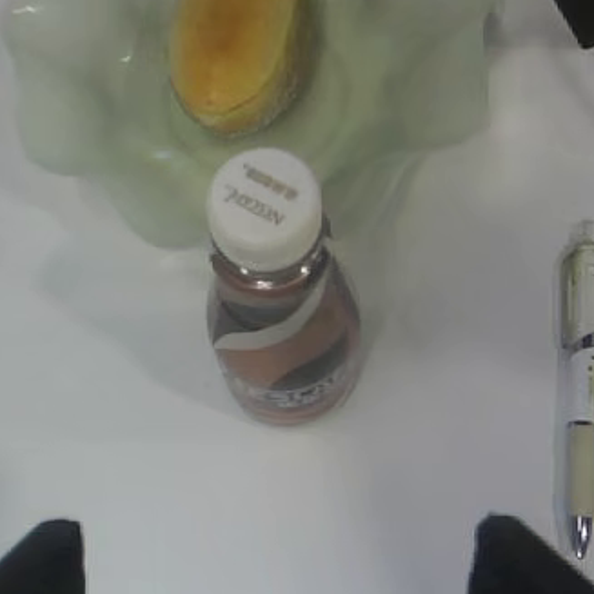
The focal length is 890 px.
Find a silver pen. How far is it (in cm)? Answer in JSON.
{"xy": [582, 258], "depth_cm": 39.8}
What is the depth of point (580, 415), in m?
0.373
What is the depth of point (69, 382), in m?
0.404
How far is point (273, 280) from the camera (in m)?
0.262
